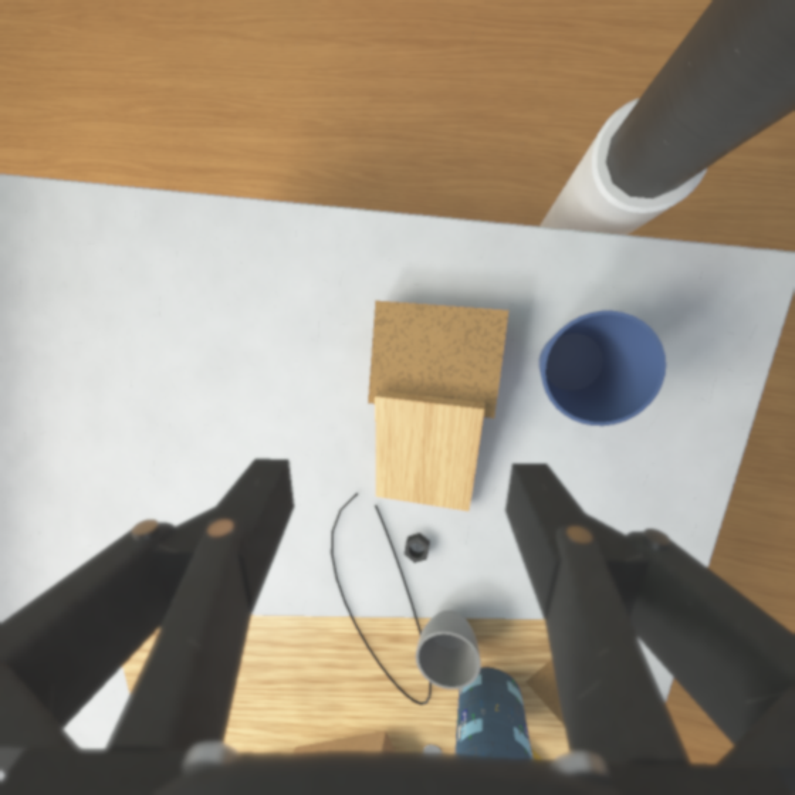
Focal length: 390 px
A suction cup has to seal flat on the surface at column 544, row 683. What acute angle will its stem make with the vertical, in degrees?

19°

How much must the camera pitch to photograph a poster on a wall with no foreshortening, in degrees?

77°

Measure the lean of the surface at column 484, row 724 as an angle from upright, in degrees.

1°

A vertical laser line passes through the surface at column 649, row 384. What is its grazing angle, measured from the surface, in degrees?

10°

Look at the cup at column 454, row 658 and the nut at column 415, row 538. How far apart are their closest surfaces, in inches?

2.3 inches

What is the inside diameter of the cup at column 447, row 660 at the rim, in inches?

2.3 inches

